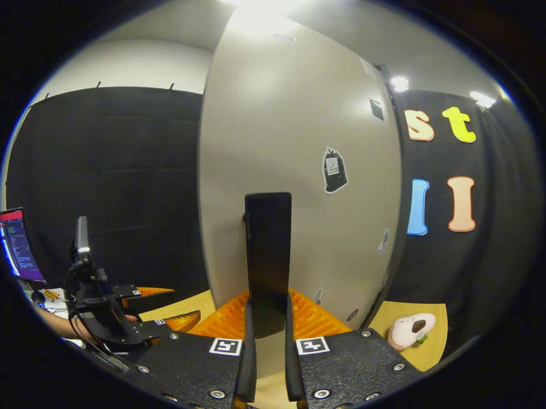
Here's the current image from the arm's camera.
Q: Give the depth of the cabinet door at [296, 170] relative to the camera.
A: The cabinet door at [296, 170] sits about 5.7 inches away.
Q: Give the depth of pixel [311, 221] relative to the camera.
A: Pixel [311, 221] sits about 6.2 inches away.
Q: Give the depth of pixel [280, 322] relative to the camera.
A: Pixel [280, 322] sits about 4.4 inches away.
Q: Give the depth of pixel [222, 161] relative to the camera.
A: Pixel [222, 161] sits about 4.4 inches away.
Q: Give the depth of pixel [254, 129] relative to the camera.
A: Pixel [254, 129] sits about 4.7 inches away.
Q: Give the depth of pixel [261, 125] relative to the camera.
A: Pixel [261, 125] sits about 4.8 inches away.
